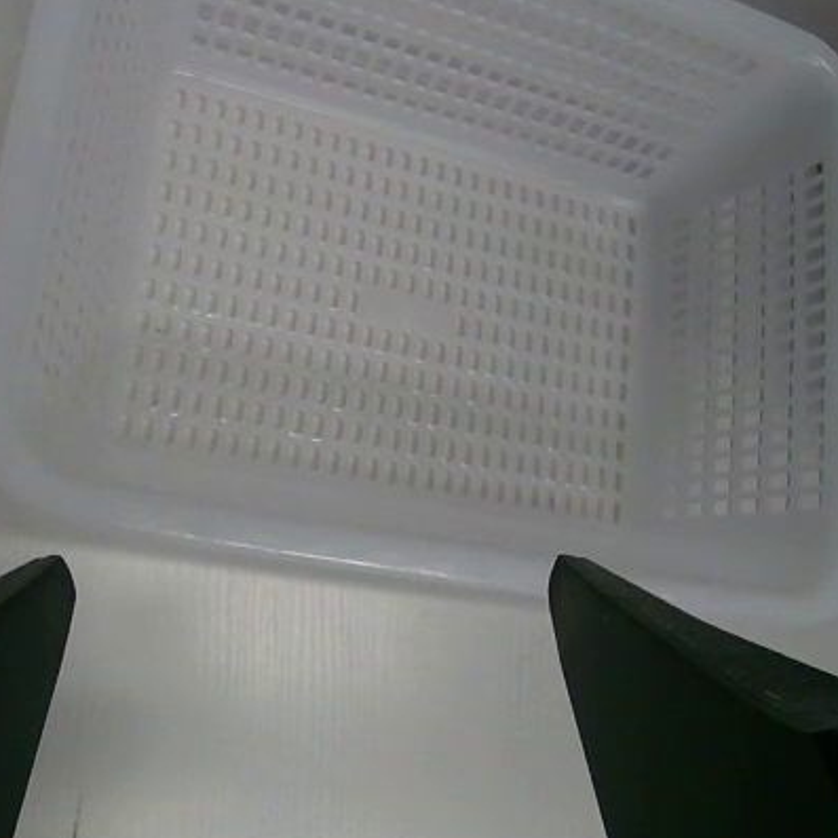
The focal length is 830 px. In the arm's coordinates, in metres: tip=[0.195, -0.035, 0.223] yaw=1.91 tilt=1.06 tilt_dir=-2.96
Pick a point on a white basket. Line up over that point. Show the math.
White basket: at (442, 269)
Going straight down, the gripper lands at: (183, 592)
Offset right in the picture ≈ 0.124 m
Offset up in the picture ≈ 0.158 m
Picture right, in the arm's axes = (cos(yaw), sin(yaw)) = (cos(1.91), sin(1.91)) = (-0.333, 0.943)
Picture up, in the arm's axes = (-sin(yaw), cos(yaw)) = (-0.943, -0.333)
Move = offset right × picture right + offset up × picture up = 0.124 × (-0.333, 0.943) + 0.158 × (-0.943, -0.333) = (-0.190, 0.064) m
Goal = tip + move = (0.195, -0.035) + (-0.190, 0.064) = (0.005, 0.029) m
Length of the move = √((-0.190)² + 0.064²) = 0.200 m
Lined up to begin with (within 0.02 m)? 0.200 ≥ 0.02, so no
